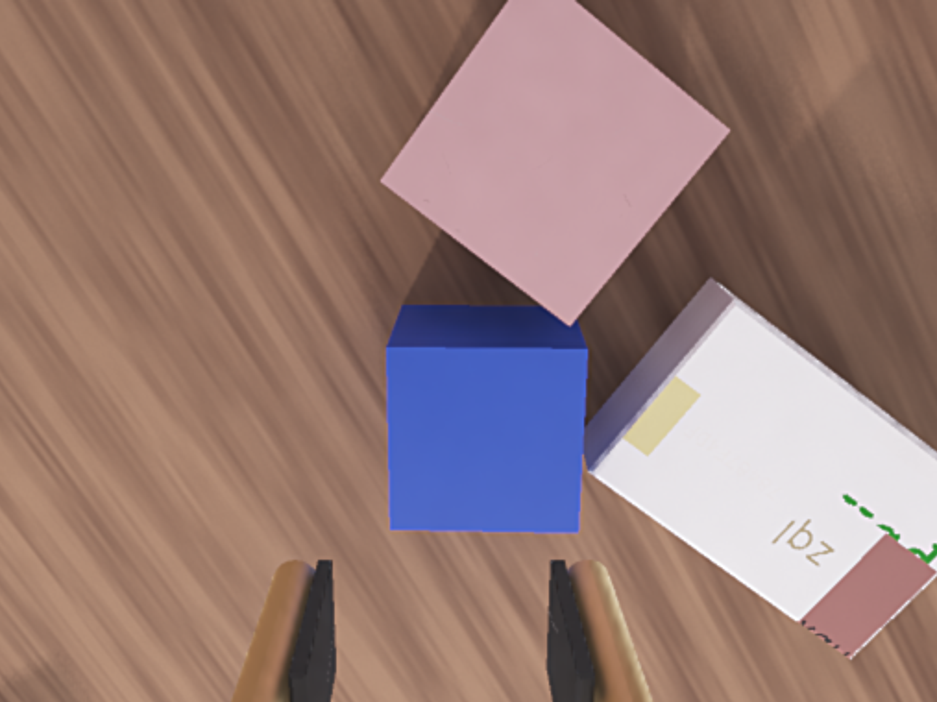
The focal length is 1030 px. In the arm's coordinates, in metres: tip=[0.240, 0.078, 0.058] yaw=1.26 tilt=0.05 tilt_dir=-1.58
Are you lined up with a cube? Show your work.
Cube: pixel (485, 418)
Spot straight below the gripper: (454, 460)
Offset right in the picture ≈ 0.005 m
Offset up in the picture ≈ 0.009 m
Picture right, in the arm's axes = (cos(yaw), sin(yaw)) = (cos(1.26), sin(1.26)) = (0.306, 0.952)
Picture up, in the arm's axes = (-sin(yaw), cos(yaw)) = (-0.952, 0.306)
Move = offset right × picture right + offset up × picture up = 0.005 × (0.306, 0.952) + 0.009 × (-0.952, 0.306) = (-0.007, 0.008) m
Goal = tip + move = (0.240, 0.078) + (-0.007, 0.008) = (0.233, 0.086) m
Length of the move = √((-0.007)² + 0.008²) = 0.011 m
Lined up (within 0.02 m)? 0.011 < 0.02, so yes
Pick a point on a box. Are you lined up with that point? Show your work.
Box: pixel (782, 472)
Spot straight below the gripper: (454, 460)
Offset right in the picture ≈ 0.068 m
Offset up in the picture ≈ -0.006 m
Picture right, in the arm's axes = (cos(yaw), sin(yaw)) = (cos(1.26), sin(1.26)) = (0.306, 0.952)
Picture up, in the arm's axes = (-sin(yaw), cos(yaw)) = (-0.952, 0.306)
Move = offset right × picture right + offset up × picture up = 0.068 × (0.306, 0.952) + (-0.006) × (-0.952, 0.306) = (0.027, 0.063) m
Goal = tip + move = (0.240, 0.078) + (0.027, 0.063) = (0.267, 0.141) m
Length of the move = √(0.027² + 0.063²) = 0.069 m
Lined up (within 0.02 m)? 0.069 ≥ 0.02, so no
